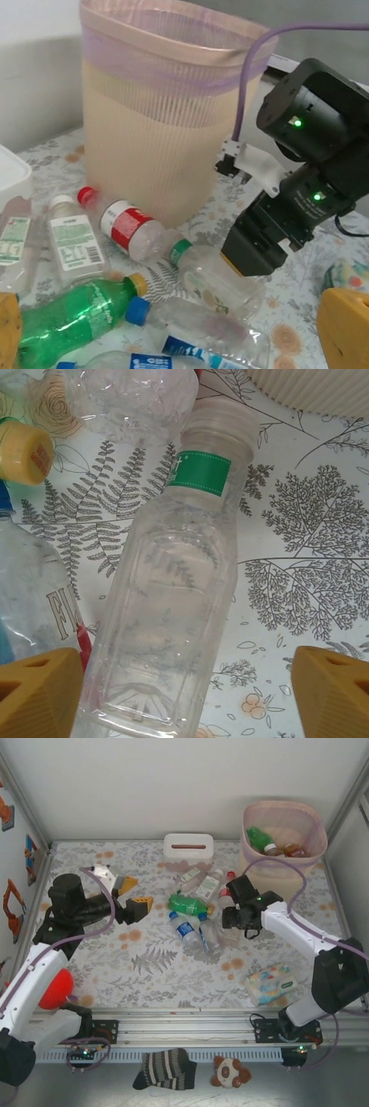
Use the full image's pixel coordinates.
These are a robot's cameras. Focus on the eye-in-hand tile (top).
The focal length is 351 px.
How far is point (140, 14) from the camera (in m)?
0.603
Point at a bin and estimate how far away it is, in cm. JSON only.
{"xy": [156, 134], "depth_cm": 46.4}
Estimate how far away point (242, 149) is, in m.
0.370
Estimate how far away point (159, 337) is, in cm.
38.5
